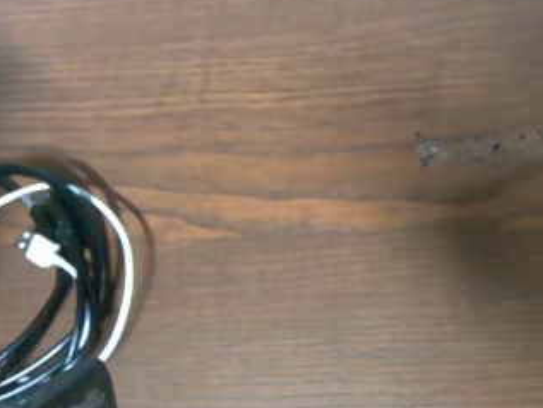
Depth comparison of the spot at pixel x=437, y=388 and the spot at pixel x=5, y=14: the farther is the spot at pixel x=5, y=14.
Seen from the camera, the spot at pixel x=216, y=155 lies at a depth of 0.33 metres.
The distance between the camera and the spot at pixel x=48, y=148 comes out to 0.36 metres.
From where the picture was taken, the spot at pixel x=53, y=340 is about 0.31 metres away.
